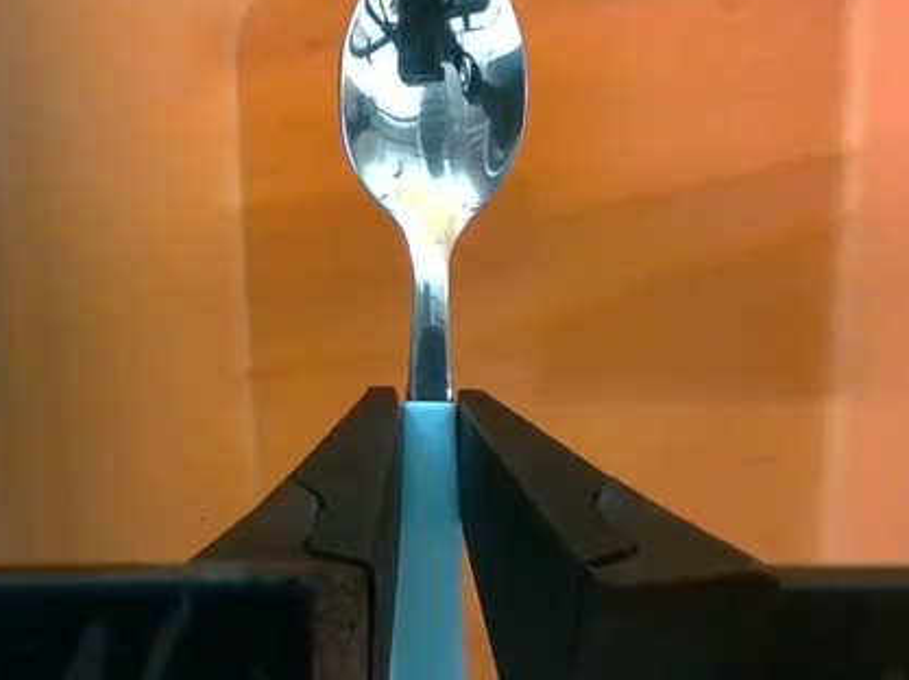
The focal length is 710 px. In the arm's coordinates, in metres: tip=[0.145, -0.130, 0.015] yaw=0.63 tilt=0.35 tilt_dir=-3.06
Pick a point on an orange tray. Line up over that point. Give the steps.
Orange tray: at (644, 223)
Spot straight below the gripper: (463, 364)
Error right in the picture ≈ 0.032 m
Error up in the picture ≈ 0.029 m
Picture right, in the arm's axes = (cos(yaw), sin(yaw)) = (cos(0.63), sin(0.63)) = (0.808, 0.589)
Picture up, in the arm's axes = (-sin(yaw), cos(yaw)) = (-0.589, 0.808)
Move = error right · picture right + error up · picture up = 0.032 · (0.808, 0.589) + 0.029 · (-0.589, 0.808) = (0.009, 0.042) m
New position = tip + move = (0.145, -0.130) + (0.009, 0.042) = (0.154, -0.088) m
Length of the move = √(0.009² + 0.042²) = 0.043 m
Lined up to begin with (within 0.02 m)? 0.043 ≥ 0.02, so no
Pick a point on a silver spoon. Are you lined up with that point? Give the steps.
Silver spoon: at (432, 46)
Spot straight below the gripper: (463, 364)
Error right in the picture ≈ 0.001 m
Error up in the picture ≈ 0.055 m
Picture right, in the arm's axes = (cos(yaw), sin(yaw)) = (cos(0.63), sin(0.63)) = (0.808, 0.589)
Picture up, in the arm's axes = (-sin(yaw), cos(yaw)) = (-0.589, 0.808)
Move = error right · picture right + error up · picture up = 0.001 · (0.808, 0.589) + 0.055 · (-0.589, 0.808) = (-0.032, 0.045) m
New position = tip + move = (0.145, -0.130) + (-0.032, 0.045) = (0.113, -0.085) m
Length of the move = √((-0.032)² + 0.045²) = 0.055 m
Lined up (within 0.02 m)? 0.055 ≥ 0.02, so no
